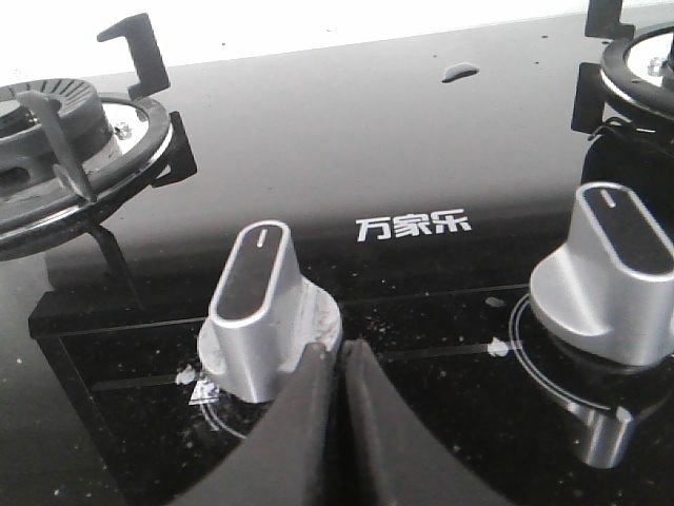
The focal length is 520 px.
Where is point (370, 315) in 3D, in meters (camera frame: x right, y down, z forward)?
(0.011, 0.029, 0.180)

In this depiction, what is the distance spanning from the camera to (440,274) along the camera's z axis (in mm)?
193

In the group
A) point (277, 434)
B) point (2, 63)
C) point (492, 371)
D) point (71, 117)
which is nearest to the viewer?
point (277, 434)

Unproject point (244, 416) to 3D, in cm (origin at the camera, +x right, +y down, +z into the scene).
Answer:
(-2.7, 5.4, 15.3)

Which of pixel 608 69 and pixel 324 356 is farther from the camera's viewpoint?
pixel 608 69

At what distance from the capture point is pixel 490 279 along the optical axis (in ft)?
0.61

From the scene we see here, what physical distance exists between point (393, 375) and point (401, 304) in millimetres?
32

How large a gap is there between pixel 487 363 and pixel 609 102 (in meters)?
0.20

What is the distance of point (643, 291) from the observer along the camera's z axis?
5.10 inches

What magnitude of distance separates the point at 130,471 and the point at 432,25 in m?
0.49

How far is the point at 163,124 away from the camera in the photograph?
32.4cm

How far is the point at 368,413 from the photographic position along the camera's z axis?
0.242 feet

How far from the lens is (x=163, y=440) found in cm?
15.1

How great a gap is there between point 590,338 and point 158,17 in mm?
513

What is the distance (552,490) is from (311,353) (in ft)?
0.24

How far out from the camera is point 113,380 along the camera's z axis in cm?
17.2

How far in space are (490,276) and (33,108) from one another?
8.22 inches

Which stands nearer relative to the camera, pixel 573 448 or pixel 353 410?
pixel 353 410

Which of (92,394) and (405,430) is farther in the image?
(92,394)

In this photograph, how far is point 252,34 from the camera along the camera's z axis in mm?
532

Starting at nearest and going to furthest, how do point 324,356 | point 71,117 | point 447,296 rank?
point 324,356 < point 447,296 < point 71,117

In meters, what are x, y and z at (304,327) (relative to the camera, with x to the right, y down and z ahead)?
(-0.010, 0.028, 0.152)

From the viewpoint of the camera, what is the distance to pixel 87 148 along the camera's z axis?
11.65 inches
